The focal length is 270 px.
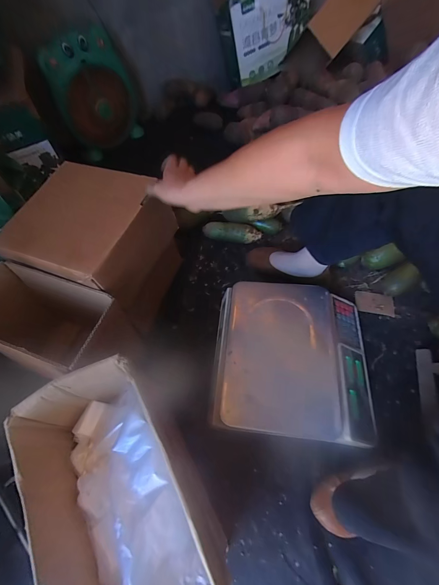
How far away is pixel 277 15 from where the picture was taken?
1.102 metres

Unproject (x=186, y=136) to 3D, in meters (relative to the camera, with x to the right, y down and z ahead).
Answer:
(-0.143, -0.669, 1.195)

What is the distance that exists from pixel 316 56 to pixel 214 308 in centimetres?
103.6

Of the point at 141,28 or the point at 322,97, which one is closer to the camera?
the point at 322,97

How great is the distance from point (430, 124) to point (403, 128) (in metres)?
0.017

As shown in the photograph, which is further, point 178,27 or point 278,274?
point 178,27

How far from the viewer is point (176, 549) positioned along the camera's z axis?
35.3 cm

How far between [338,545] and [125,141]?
1416mm

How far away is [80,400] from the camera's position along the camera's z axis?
477 mm

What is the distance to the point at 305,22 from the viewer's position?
46.64 inches

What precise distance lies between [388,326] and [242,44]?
1199 mm

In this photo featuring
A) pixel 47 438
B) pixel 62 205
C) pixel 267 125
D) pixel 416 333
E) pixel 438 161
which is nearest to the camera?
pixel 438 161

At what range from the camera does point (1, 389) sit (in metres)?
0.658

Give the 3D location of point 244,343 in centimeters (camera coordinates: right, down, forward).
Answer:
(5.2, 11.1, 58.7)

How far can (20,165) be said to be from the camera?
72.9 centimetres

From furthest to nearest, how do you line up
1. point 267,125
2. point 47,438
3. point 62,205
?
point 267,125, point 62,205, point 47,438

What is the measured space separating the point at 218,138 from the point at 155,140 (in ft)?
0.885

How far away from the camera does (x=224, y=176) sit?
0.374m

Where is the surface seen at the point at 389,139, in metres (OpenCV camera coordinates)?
(0.130, -0.117, 0.215)

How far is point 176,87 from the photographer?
3.966 feet

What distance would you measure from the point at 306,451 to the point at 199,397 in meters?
0.247

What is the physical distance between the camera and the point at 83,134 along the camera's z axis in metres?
1.048

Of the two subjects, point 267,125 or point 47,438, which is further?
point 267,125
